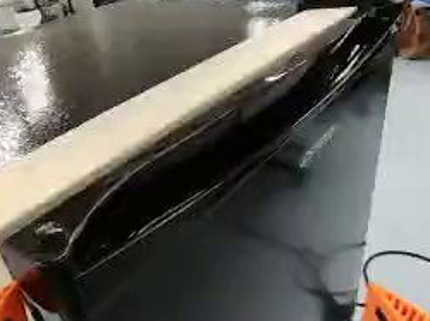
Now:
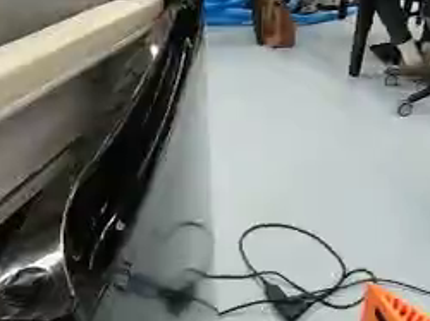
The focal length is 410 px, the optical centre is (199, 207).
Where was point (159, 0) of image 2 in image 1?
[353, 11]
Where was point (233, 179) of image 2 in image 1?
hidden
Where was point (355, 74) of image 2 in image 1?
out of view
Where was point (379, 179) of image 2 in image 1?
out of view
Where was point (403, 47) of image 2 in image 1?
out of view
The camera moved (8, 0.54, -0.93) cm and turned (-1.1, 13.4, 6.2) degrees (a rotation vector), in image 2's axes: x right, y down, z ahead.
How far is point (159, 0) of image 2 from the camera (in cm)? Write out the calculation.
Same point in image 1: (353, 11)
Lens distortion: small
Without the rotation = (353, 11) rotated by (1.1, -13.4, -6.2) degrees = (231, 2)
Disparity in x = 231 - 159 = 72 px
Pixels from centre = 231 - 199 = 32 px
Depth = (focal length * move right - pixels from centre * move ahead) / disparity = (410 * 8 - 32 * (-0.93)) / 72 = (3280 - (-29.76)) / 72 = 3309.76 / 72 = 46.0 cm
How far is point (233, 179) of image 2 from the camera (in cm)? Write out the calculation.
Same point in image 1: hidden, so can't triangulate
Depth ~ 160.3 cm
